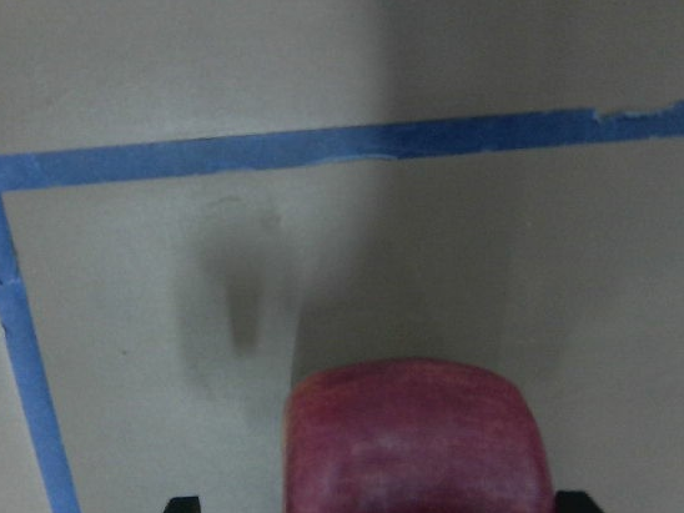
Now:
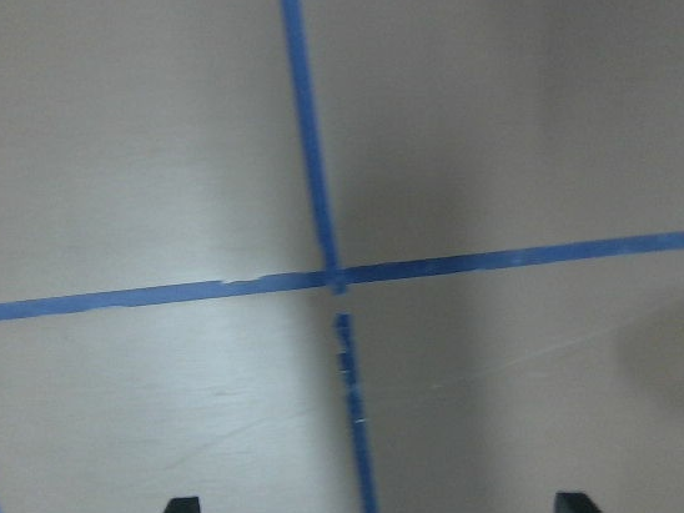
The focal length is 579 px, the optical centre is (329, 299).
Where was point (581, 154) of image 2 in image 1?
out of view
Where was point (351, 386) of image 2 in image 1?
out of view
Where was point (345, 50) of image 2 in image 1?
out of view
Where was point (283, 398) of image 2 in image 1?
out of view
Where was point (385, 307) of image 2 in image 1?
out of view
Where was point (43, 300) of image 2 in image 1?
[441, 117]
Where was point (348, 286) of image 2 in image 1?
out of view
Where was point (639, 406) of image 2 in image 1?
out of view
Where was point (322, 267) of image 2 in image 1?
out of view
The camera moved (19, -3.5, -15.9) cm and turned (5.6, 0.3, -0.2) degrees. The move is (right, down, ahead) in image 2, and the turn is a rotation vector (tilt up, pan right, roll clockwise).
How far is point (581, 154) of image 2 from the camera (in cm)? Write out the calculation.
Same point in image 1: out of view, so can't triangulate
Estimated depth: about 31.1 cm
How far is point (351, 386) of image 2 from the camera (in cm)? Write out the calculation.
Same point in image 1: out of view, so can't triangulate
Estimated depth: about 34.1 cm
